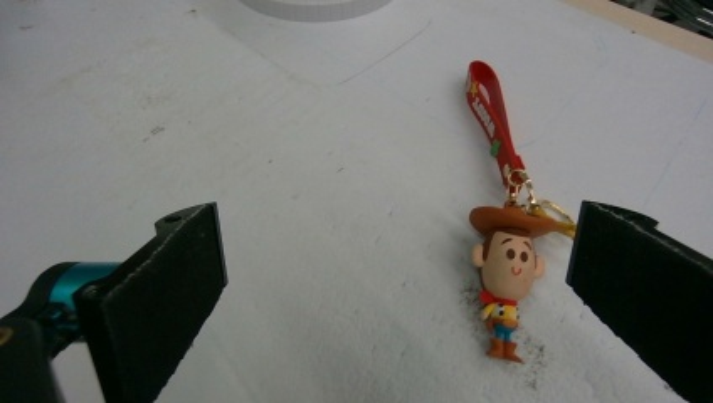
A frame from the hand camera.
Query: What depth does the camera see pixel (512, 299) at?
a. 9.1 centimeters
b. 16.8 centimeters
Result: b. 16.8 centimeters
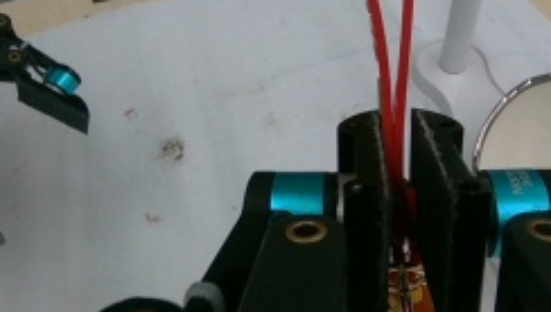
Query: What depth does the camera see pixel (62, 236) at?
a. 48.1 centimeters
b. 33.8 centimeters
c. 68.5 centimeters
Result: b. 33.8 centimeters
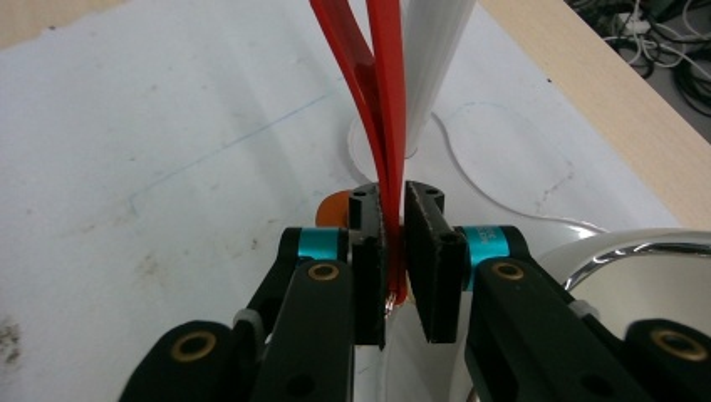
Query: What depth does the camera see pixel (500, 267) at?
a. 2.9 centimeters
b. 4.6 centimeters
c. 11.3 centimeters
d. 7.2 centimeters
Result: d. 7.2 centimeters
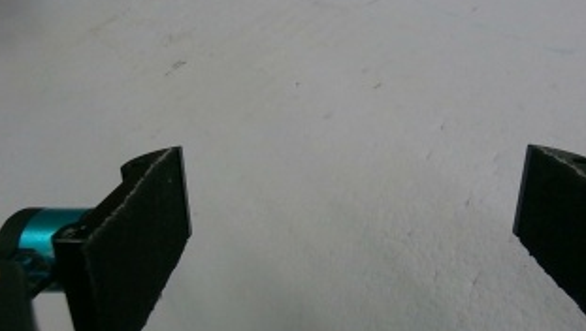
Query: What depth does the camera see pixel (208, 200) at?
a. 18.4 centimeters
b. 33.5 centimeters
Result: a. 18.4 centimeters
